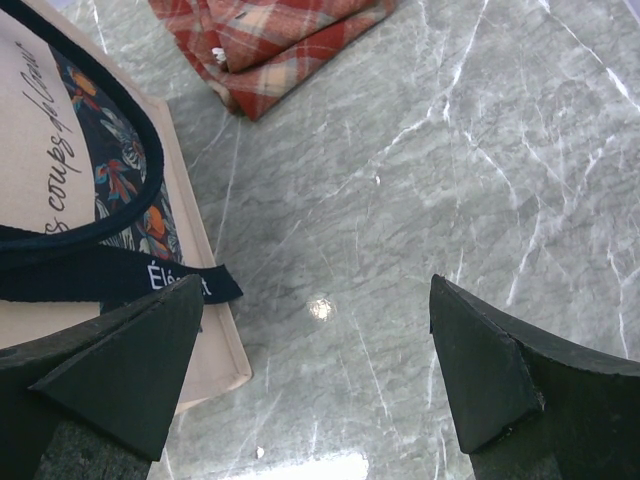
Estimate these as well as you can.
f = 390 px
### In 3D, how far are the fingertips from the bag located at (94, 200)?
roughly 0.190 m

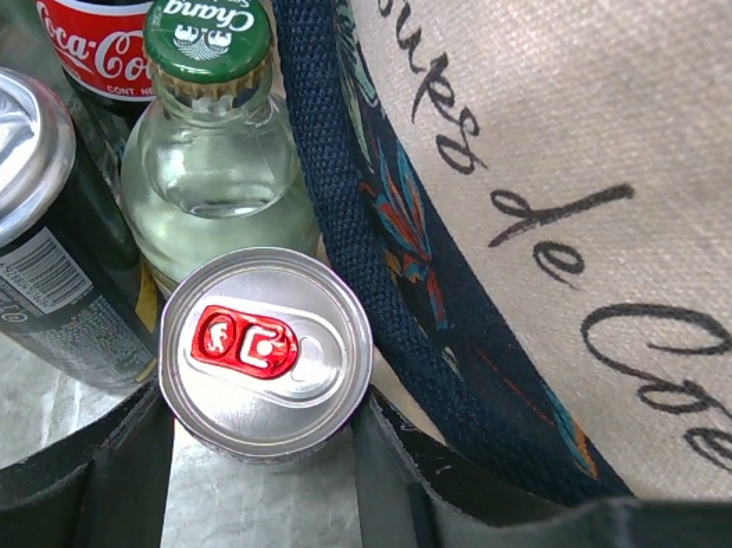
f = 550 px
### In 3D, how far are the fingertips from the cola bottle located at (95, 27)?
roughly 0.111 m

